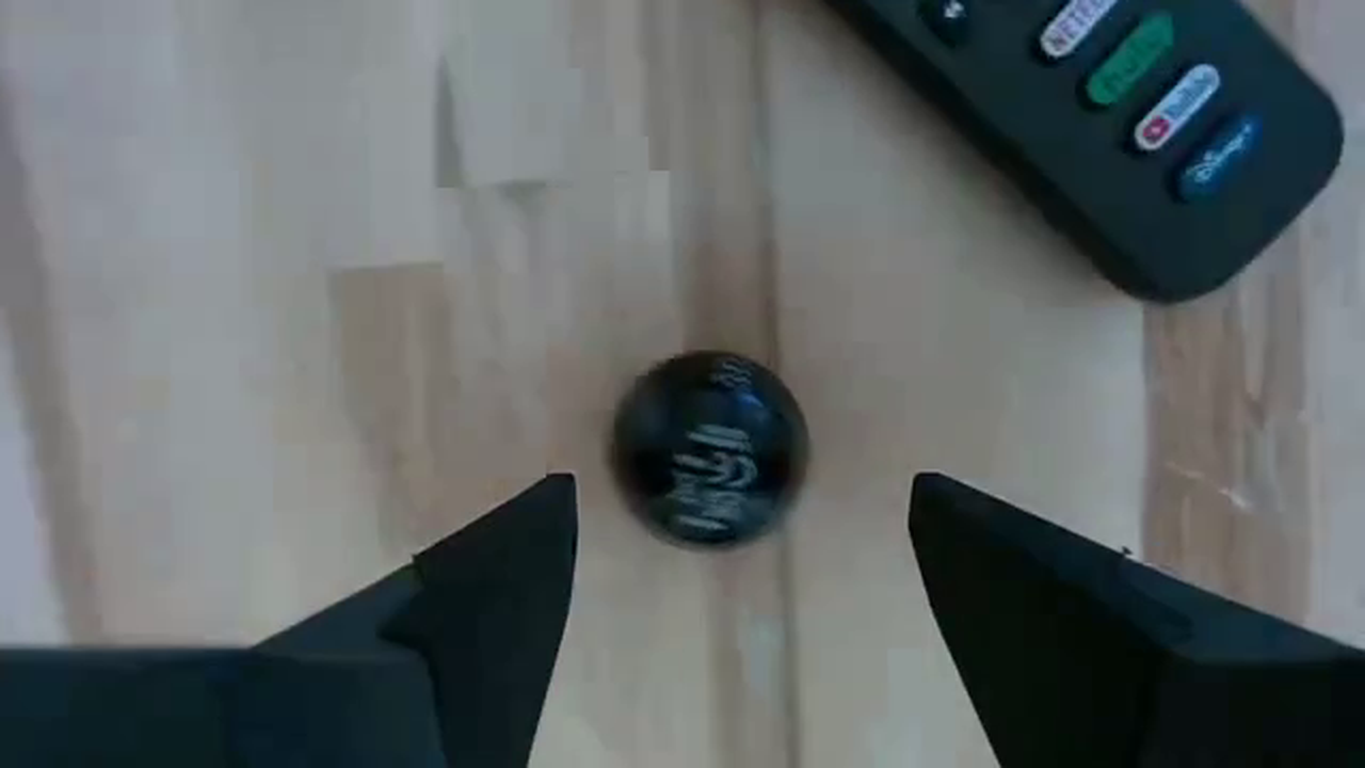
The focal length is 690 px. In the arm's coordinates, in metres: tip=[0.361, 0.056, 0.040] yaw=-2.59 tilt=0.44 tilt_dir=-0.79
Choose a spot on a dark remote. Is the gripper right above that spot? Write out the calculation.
Dark remote: at (1135, 103)
Going straight down, the gripper lands at: (752, 507)
Error right in the image: about 0.062 m
Error up in the image: about 0.064 m
Image right, in the arm's axes = (cos(yaw), sin(yaw)) = (cos(-2.59), sin(-2.59)) = (-0.852, -0.524)
Image up, in the arm's axes = (-sin(yaw), cos(yaw)) = (0.524, -0.852)
Move = error right * image right + error up * image up = 0.062 * (-0.852, -0.524) + 0.064 * (0.524, -0.852) = (-0.019, -0.087) m
New position = tip + move = (0.361, 0.056) + (-0.019, -0.087) = (0.342, -0.031) m
Length of the move = sqrt((-0.019)^2 + (-0.087)^2) = 0.089 m
Lined up (within 0.02 m)? 0.089 >= 0.02, so no
